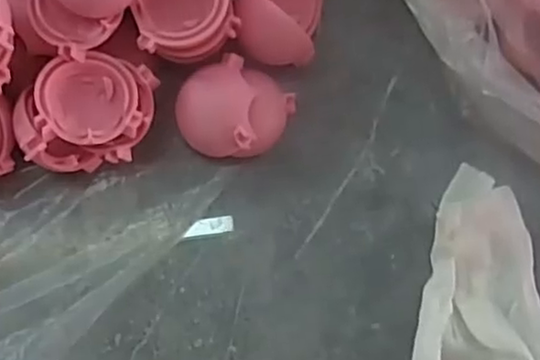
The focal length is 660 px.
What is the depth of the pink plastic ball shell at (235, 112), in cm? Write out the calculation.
Endpoints: (185, 80), (277, 142)
Physical size: about 3.6 cm
Size in the image = sqrt((277 - 185)^2 + (142 - 80)^2) = 111 px
Distance = focal length * physical size / size in the image = 660 * 3.6 / 111 = 21.4 cm
